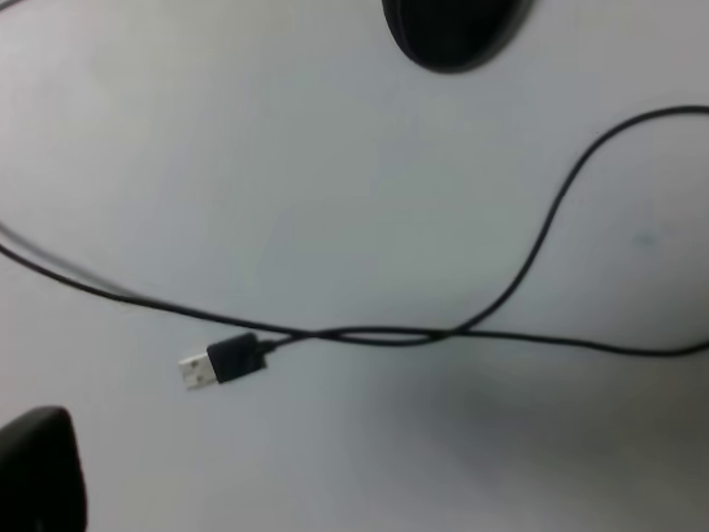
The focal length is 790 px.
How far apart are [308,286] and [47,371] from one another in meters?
0.10

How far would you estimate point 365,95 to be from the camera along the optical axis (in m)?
0.30

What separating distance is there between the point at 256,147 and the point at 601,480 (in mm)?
194

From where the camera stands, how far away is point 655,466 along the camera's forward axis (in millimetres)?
325

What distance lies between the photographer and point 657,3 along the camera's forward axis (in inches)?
12.15

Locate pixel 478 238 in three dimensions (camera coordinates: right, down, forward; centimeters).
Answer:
(4.9, -1.1, 31.0)

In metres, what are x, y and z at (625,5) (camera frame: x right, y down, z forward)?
(0.106, -0.102, 0.308)

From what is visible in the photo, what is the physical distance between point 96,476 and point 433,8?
0.21 metres

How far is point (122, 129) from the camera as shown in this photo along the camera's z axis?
0.976ft

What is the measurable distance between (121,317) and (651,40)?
232 millimetres

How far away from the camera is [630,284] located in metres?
0.32

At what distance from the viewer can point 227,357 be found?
299 millimetres

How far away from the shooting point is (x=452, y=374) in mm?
313

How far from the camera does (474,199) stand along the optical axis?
1.012 feet

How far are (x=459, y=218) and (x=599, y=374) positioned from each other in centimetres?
8.6

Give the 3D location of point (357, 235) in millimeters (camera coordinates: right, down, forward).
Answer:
(1, -12, 306)

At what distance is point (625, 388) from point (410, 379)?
0.290ft

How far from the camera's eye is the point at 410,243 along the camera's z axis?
30.8 centimetres
